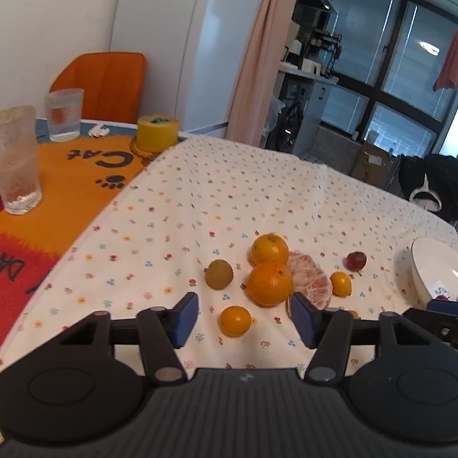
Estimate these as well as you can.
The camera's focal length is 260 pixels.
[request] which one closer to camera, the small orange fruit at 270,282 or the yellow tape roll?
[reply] small orange fruit
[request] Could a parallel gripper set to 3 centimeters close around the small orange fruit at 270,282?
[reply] no
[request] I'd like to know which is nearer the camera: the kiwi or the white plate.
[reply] kiwi
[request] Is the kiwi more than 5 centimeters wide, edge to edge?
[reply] no
